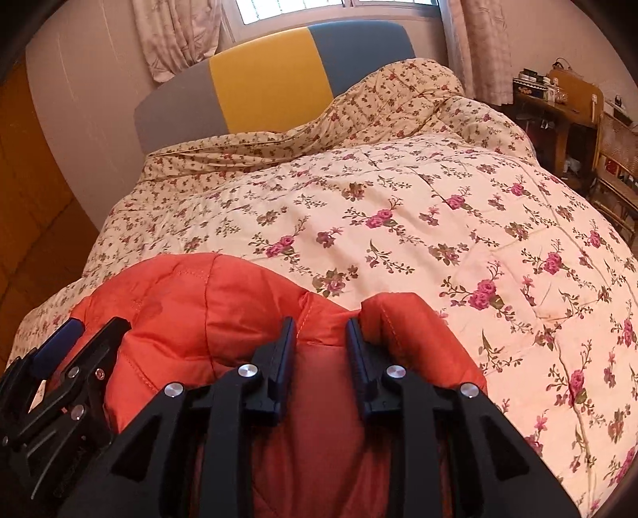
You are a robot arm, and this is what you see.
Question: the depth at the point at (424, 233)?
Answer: 20 cm

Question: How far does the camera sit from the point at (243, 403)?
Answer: 6 cm

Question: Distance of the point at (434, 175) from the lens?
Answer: 26 cm

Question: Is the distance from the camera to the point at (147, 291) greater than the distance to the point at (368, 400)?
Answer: yep

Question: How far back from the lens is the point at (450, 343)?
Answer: 8 cm

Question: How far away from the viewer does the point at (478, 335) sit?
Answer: 13 cm

